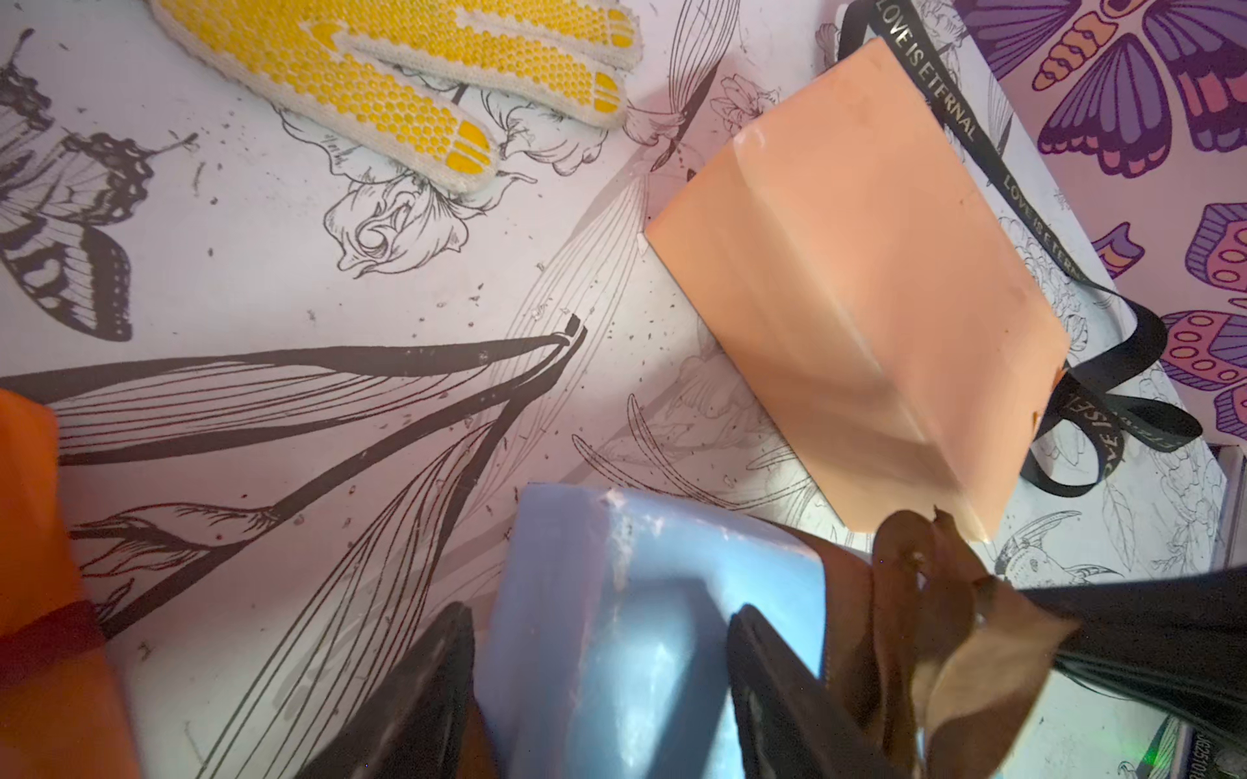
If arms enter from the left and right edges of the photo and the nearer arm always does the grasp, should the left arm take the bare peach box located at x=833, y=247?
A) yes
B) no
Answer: B)
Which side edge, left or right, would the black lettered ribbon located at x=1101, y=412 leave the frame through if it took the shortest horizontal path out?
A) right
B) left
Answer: A)
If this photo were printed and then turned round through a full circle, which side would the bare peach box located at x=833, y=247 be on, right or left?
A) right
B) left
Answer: A)
